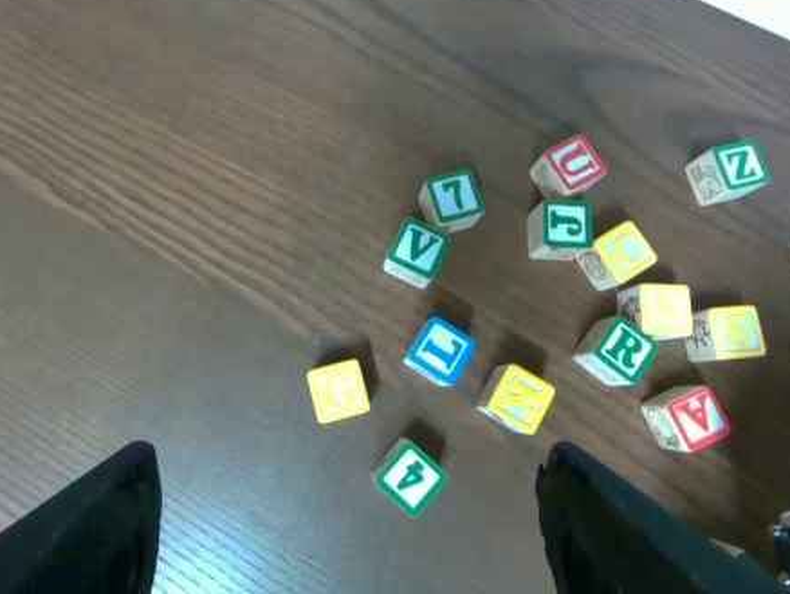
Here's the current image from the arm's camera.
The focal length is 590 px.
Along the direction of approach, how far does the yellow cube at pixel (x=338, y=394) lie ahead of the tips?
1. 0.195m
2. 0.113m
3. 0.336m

1. 0.195m

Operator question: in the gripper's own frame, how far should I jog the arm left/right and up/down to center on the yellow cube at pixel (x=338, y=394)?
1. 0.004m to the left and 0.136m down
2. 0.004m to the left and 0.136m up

1. 0.004m to the left and 0.136m down

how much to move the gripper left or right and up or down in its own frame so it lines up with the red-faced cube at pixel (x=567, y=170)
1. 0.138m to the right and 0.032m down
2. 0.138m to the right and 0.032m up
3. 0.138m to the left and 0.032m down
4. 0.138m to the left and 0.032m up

1. 0.138m to the right and 0.032m down

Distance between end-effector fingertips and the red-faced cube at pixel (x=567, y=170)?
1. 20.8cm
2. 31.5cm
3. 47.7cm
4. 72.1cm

2. 31.5cm

